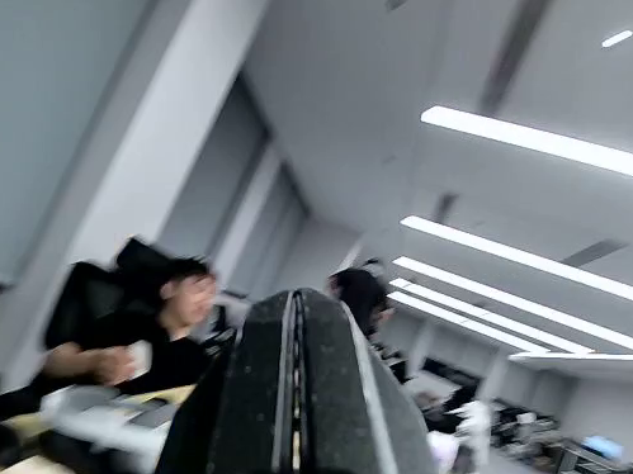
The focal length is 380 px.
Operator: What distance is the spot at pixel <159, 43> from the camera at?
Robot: approximately 1614 millimetres
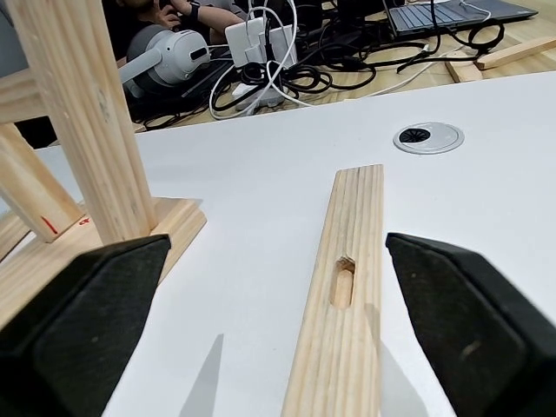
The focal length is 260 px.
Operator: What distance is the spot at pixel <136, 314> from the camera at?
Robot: approximately 77 millimetres
